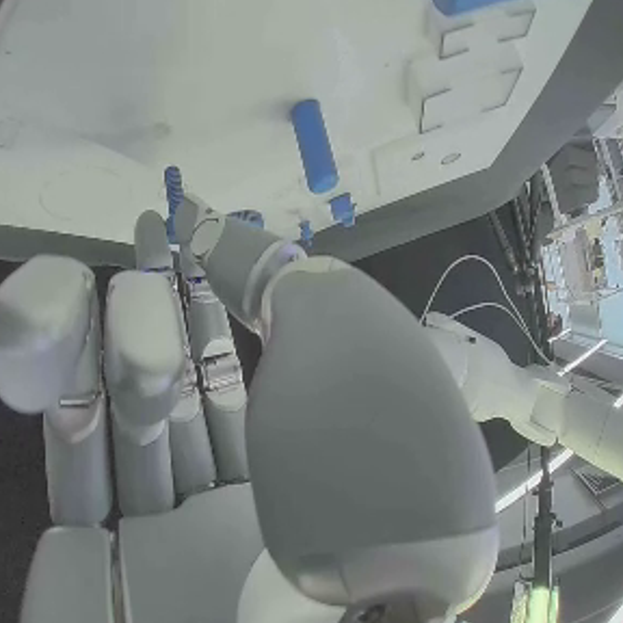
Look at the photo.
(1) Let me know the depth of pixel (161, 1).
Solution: 7.0 cm
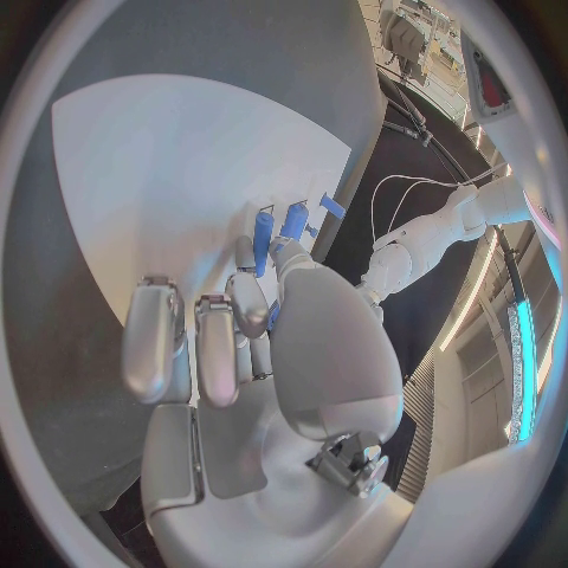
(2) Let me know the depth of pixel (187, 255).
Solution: 9.9 cm
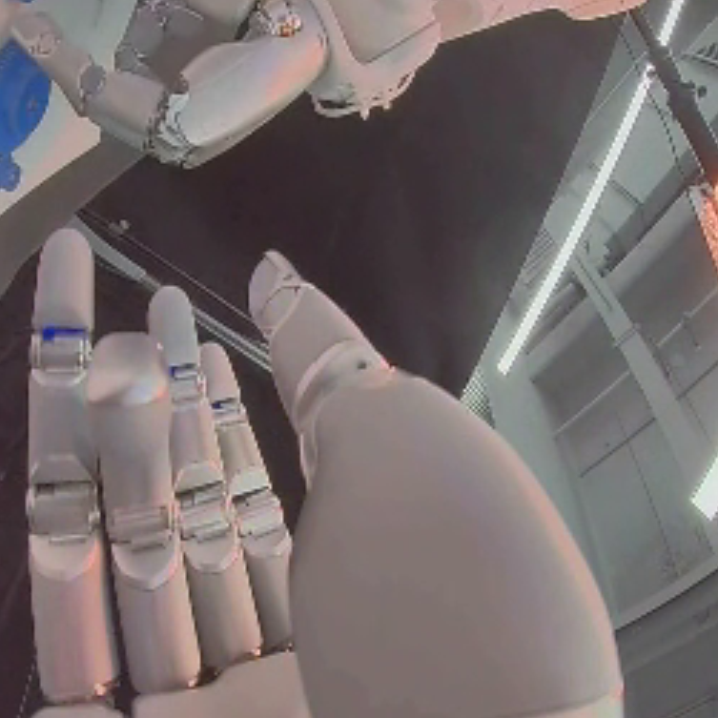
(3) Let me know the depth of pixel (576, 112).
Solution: 96.2 cm
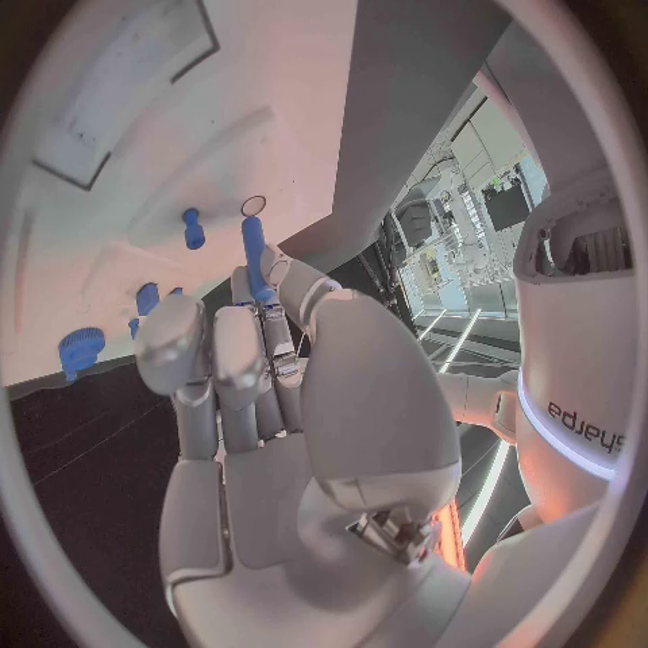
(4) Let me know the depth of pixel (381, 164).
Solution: 18.0 cm
